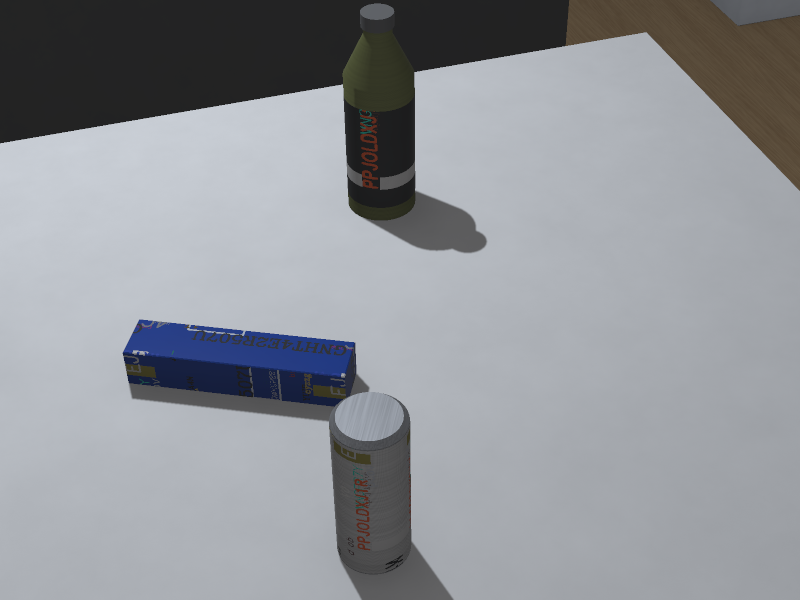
How far apart, point to point, are the bottle @ <379, 120> and the can @ <371, 481> (cm)? No need to be exact. Digits only.
42
Say the depth of the can @ <371, 481>. Report lengths in cm. No need to be exact. Digits only.
84
Depth reading at the bottle @ <379, 120> (cm)? No need to be exact. Digits only.
115
Guess how far pixel <345, 96> is from the lens. Report lengths in cm. No need to be exact. Digits only.
116
What's the 3D distance pixel <553, 32> to the box @ <240, 362> (cm)? No need to be exact. Digits only.
90
Can you tell how far the box @ <240, 362> is from the camera (cm)? No need to be exact. Digits only.
102
